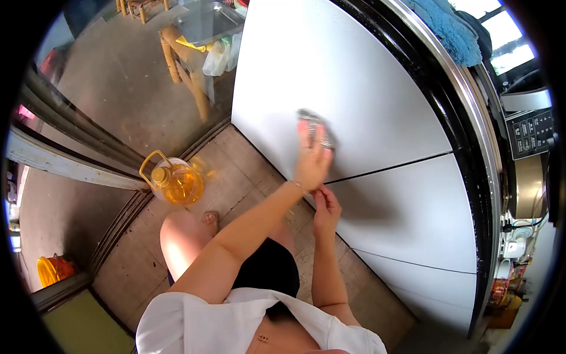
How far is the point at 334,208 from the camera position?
368 mm

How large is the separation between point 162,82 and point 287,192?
993 mm

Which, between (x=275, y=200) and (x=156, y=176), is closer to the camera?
(x=275, y=200)

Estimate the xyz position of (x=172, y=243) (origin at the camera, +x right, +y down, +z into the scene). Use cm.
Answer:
(-22.9, 12.7, 30.3)

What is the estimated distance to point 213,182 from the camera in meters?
0.77

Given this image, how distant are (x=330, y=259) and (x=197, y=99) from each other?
0.77m

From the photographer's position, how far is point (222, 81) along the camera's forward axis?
0.61m

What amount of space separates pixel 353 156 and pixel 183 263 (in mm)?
415

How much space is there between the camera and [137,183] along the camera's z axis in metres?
0.51

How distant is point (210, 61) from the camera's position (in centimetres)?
45.6

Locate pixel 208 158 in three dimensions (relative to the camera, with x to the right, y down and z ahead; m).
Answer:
(-0.347, -0.102, 0.782)

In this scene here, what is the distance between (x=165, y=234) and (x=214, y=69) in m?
0.49

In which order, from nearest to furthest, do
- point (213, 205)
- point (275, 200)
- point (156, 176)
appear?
point (275, 200) < point (156, 176) < point (213, 205)

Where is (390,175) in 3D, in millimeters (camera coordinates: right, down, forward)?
(229, -11, 347)

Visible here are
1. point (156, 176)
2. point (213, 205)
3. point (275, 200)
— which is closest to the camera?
point (275, 200)

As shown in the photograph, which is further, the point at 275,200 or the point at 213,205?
the point at 213,205

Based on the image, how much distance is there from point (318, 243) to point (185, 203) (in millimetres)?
600

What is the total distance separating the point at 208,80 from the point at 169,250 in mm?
585

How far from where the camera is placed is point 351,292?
36.02 inches

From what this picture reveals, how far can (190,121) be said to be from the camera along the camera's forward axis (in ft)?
2.56

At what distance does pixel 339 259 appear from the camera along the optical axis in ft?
2.90

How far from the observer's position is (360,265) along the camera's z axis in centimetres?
95.1
